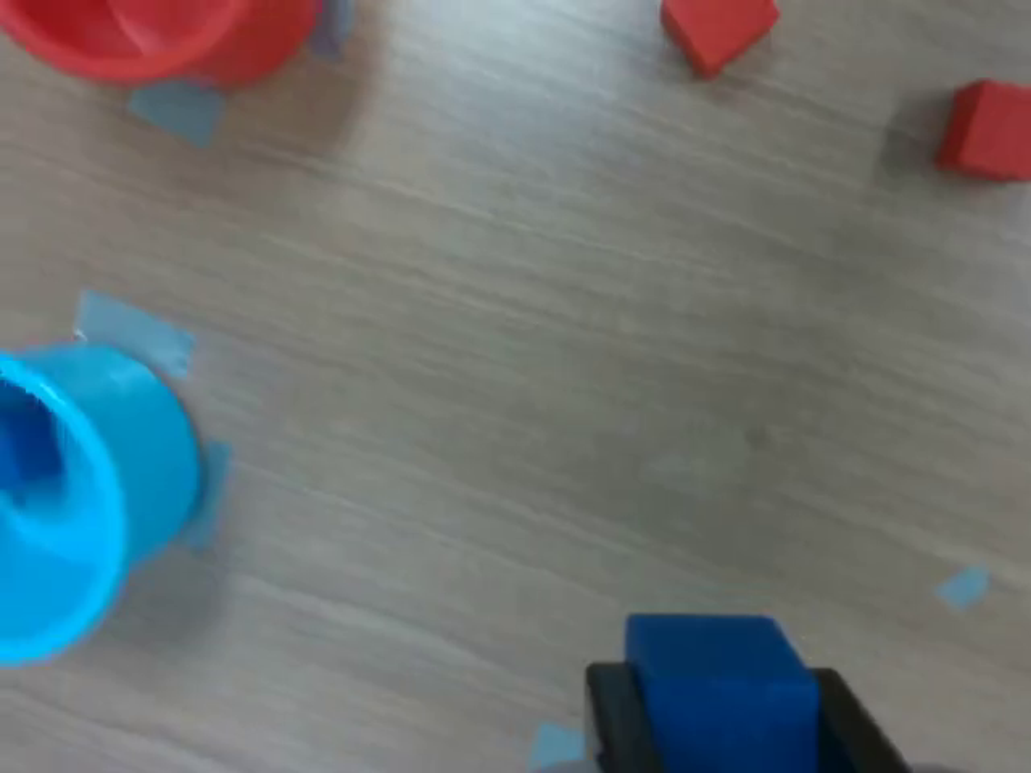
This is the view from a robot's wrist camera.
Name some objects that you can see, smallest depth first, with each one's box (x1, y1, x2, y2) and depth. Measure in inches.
1. red cup: [0, 0, 321, 87], 10.6 in
2. red cube: [938, 81, 1031, 180], 11.5 in
3. blue cup: [0, 343, 201, 667], 11.6 in
4. blue tape piece: [936, 567, 991, 610], 13.5 in
5. blue tape piece: [129, 81, 226, 147], 13.6 in
6. blue tape piece: [76, 290, 195, 377], 14.4 in
7. blue tape piece: [528, 723, 586, 771], 14.7 in
8. blue tape piece: [180, 441, 232, 551], 14.8 in

